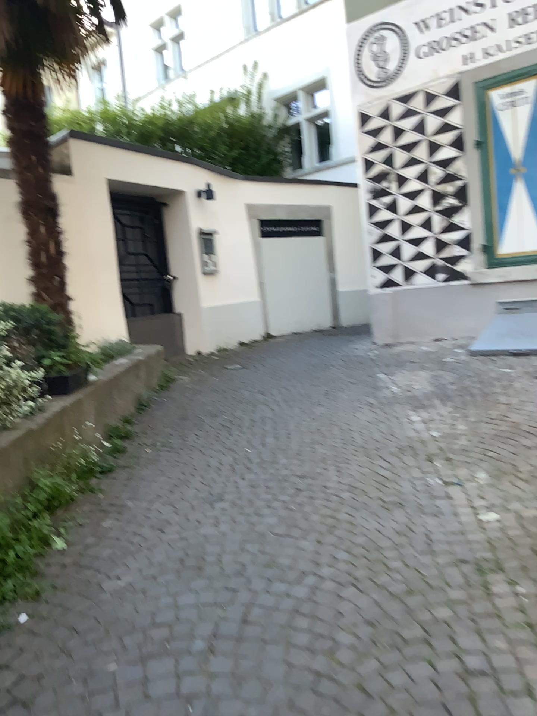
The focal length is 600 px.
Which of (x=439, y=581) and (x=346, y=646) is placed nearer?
(x=346, y=646)

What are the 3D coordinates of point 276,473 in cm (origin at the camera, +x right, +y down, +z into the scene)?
(5, 67, 329)

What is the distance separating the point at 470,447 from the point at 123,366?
2776 millimetres

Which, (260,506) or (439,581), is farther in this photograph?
(260,506)

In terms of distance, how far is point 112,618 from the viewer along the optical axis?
2.05 m

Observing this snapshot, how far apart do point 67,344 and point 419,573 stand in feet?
8.88

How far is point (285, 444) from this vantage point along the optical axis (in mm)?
3771

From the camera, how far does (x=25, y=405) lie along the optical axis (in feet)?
10.6

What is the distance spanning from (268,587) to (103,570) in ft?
2.24

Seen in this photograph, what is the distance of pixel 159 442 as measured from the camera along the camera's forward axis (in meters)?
4.02

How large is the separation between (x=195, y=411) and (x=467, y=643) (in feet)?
10.7

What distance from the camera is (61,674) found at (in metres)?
1.79

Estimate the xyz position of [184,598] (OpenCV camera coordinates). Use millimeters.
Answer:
(-295, 886, 2133)

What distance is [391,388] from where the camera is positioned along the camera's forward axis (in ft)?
16.4

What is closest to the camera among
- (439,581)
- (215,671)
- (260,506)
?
(215,671)

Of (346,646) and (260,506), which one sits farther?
(260,506)

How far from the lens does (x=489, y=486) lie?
9.58 ft

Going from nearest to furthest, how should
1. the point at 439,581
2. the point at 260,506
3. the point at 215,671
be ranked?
the point at 215,671 < the point at 439,581 < the point at 260,506

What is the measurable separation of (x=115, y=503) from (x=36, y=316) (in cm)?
155

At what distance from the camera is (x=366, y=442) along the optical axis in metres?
3.73

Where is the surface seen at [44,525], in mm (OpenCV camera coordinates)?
(-976, 770, 2621)

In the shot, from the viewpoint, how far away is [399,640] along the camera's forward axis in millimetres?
1850

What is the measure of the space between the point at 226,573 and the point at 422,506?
101 cm
